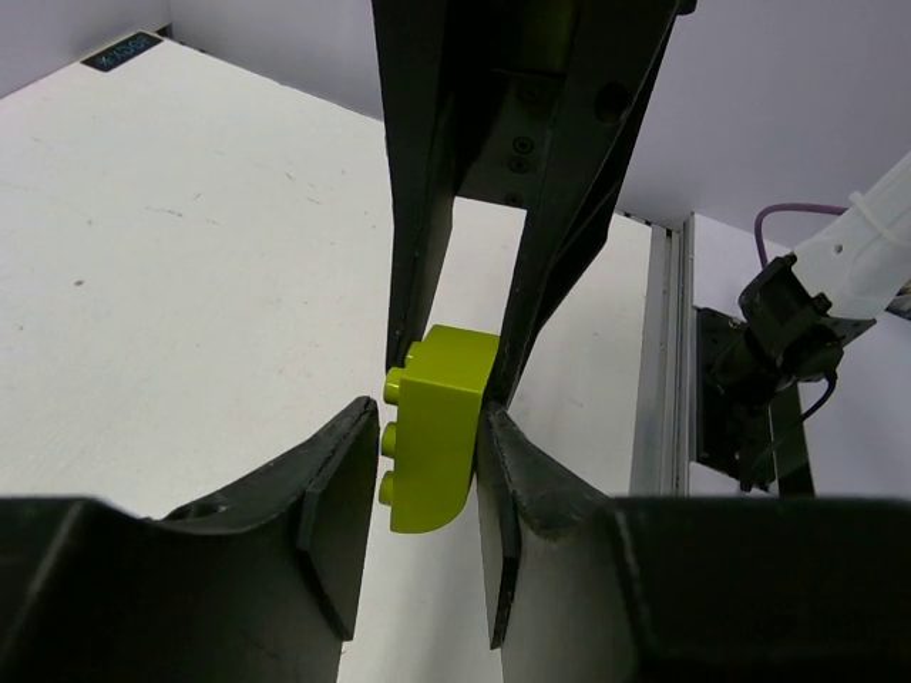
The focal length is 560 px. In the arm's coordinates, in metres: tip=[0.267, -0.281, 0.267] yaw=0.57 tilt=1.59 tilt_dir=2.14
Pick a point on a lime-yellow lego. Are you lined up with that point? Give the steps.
Lime-yellow lego: at (437, 390)
Going straight down, the gripper lands at: (424, 409)
Error right in the image ≈ -0.001 m
Error up in the image ≈ -0.010 m, ignoring height (the point only appears above the landing spot because of the viewpoint)
Image right, in the arm's axes = (cos(yaw), sin(yaw)) = (cos(0.57), sin(0.57)) = (0.842, 0.540)
Image up, in the arm's axes = (-sin(yaw), cos(yaw)) = (-0.540, 0.842)
Move = error right · image right + error up · image up = -0.001 · (0.842, 0.540) + (-0.010) · (-0.540, 0.842) = (0.005, -0.009) m
New position = tip + move = (0.267, -0.281) + (0.005, -0.009) = (0.272, -0.290) m
Distance to move = √(0.005² + (-0.009)²) = 0.010 m
Lined up (within 0.02 m)? 0.010 < 0.02, so yes
